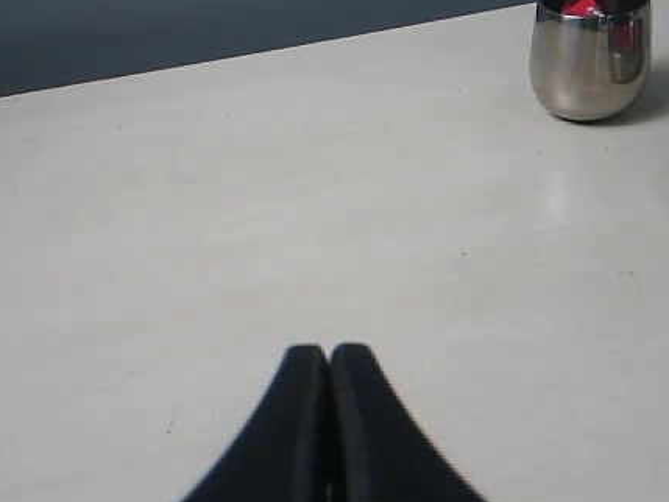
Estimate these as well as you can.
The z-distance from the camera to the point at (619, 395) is 0.35 metres.
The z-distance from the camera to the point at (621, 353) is 0.37 metres.
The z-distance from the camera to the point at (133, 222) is 0.50 metres.
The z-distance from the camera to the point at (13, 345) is 0.42 metres.
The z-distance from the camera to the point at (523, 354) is 0.37 metres.
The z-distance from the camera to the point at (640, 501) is 0.31 metres.
